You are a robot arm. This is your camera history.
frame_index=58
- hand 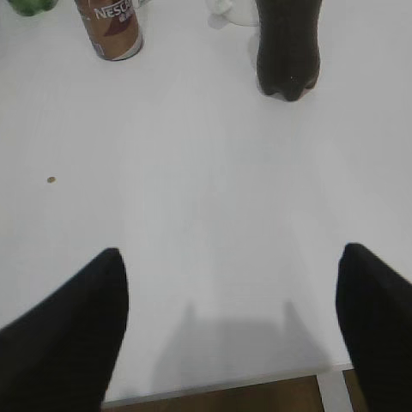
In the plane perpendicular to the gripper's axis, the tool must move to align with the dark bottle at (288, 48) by 1.9 inches to the right and 1.5 inches up.
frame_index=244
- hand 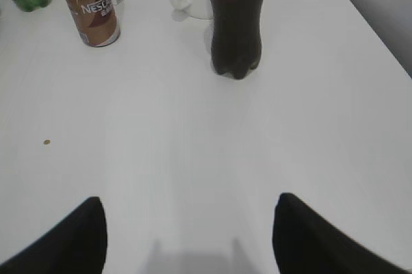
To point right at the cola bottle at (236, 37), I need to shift 1.9 inches to the right and 1.5 inches up.
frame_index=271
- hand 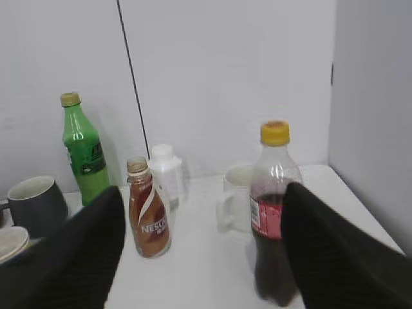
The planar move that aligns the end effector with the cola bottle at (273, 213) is 3.2 inches to the right and 5.8 inches down.
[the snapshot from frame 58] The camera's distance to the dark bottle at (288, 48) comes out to 13.1 inches.
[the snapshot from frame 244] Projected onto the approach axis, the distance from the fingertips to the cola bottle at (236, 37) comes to 9.7 inches.
